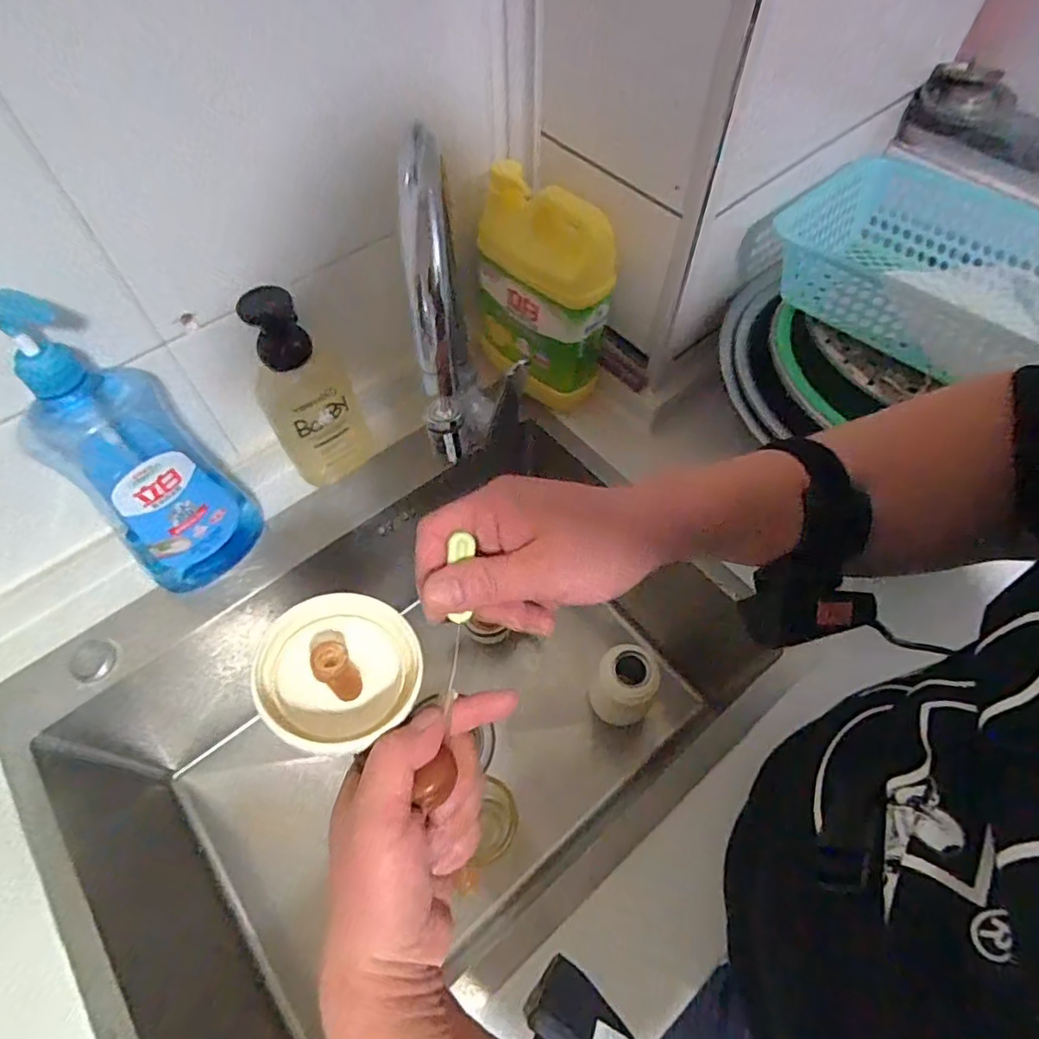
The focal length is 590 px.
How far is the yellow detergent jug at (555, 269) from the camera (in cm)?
60.3
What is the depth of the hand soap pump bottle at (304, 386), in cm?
57.5
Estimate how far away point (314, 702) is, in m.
0.29
